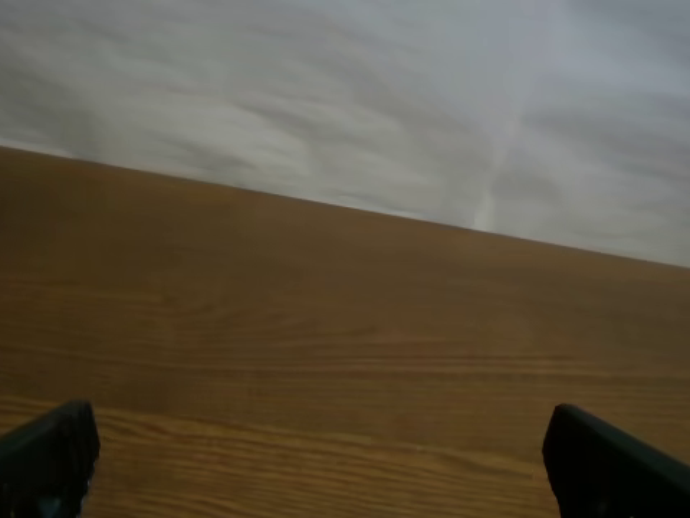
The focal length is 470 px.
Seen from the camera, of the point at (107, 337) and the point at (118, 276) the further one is the point at (118, 276).
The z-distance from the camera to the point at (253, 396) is 324 mm.
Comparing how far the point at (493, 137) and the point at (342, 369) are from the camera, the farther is the point at (493, 137).
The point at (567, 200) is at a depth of 664 mm.
